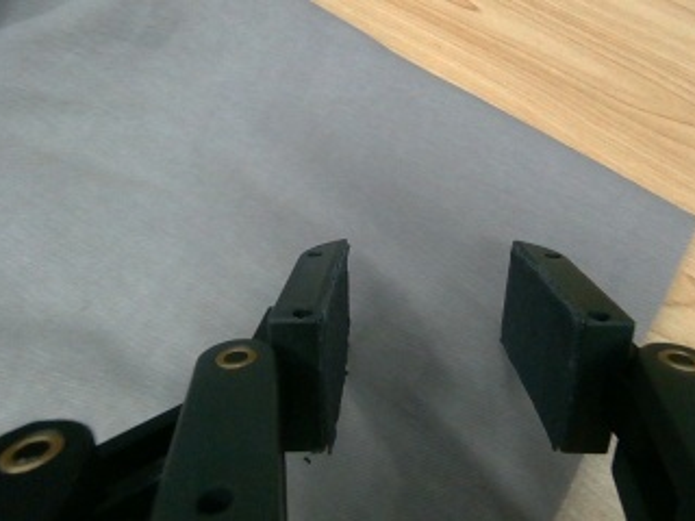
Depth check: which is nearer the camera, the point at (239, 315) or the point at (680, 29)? point at (239, 315)
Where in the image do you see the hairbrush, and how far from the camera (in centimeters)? Not found.
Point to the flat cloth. (140, 163)
